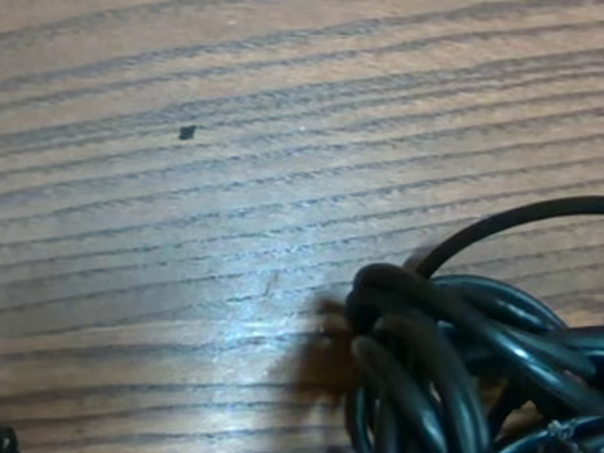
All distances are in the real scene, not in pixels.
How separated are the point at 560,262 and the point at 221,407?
114 mm

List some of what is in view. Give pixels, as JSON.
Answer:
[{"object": "knot", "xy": [472, 382]}]

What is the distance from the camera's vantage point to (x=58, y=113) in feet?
0.52

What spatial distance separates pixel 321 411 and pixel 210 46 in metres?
0.11

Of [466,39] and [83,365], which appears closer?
[83,365]

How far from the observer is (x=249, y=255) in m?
0.16

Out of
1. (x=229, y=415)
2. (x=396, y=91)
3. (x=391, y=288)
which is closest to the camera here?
(x=391, y=288)

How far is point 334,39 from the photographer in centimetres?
18.7

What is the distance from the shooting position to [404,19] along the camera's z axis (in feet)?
0.64

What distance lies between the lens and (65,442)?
0.463 ft

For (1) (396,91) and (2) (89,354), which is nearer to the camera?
(2) (89,354)

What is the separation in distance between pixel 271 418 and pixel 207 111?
87 mm

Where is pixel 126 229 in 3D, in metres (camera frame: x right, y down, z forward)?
(-0.046, 0.001, 0.157)

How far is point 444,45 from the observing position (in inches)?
7.75

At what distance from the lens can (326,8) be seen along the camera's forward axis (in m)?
0.19

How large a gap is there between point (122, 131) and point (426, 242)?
92 millimetres

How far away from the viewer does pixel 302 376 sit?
0.16m

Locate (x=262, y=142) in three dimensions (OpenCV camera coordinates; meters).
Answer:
(-0.011, -0.024, 0.173)
